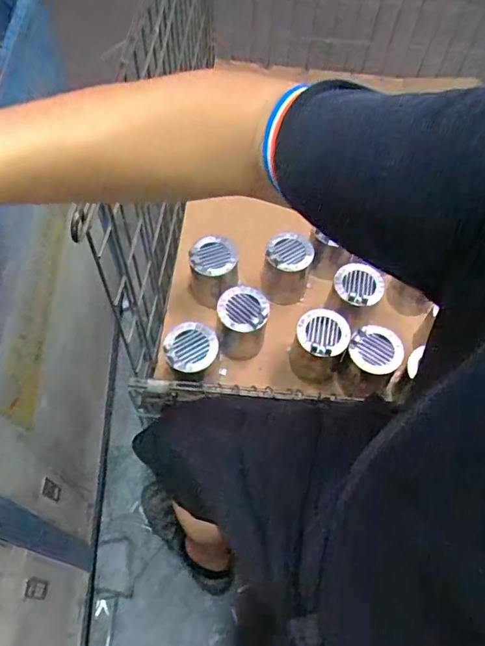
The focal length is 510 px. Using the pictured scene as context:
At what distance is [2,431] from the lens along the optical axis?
62.3 cm

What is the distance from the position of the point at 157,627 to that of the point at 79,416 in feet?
1.540

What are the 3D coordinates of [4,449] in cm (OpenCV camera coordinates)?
(-29.0, 15.4, 62.7)

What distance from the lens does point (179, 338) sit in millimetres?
832

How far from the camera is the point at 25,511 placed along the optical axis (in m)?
0.687

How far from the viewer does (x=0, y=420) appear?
0.621m

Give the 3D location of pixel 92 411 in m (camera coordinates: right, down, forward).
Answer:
(-0.329, 0.195, 1.129)

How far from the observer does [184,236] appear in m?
0.952

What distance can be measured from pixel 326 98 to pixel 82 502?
0.849m

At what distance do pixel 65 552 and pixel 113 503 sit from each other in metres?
0.320

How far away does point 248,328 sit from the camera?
0.841m

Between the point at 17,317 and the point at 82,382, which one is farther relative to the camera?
the point at 82,382

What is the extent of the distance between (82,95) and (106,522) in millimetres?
1041

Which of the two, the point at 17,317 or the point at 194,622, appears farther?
the point at 194,622

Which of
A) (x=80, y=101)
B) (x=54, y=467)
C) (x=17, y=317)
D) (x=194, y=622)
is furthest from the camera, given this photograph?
(x=194, y=622)

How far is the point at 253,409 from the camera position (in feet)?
2.369

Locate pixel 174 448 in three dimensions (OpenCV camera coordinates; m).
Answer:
(-0.090, 0.165, 0.678)

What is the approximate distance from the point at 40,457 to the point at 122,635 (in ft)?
1.725

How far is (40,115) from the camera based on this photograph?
319 millimetres

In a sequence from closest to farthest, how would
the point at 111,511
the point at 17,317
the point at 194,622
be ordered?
the point at 17,317
the point at 194,622
the point at 111,511

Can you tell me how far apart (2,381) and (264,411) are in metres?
0.343

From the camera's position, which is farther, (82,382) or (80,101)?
(82,382)

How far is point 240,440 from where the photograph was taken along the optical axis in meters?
0.701
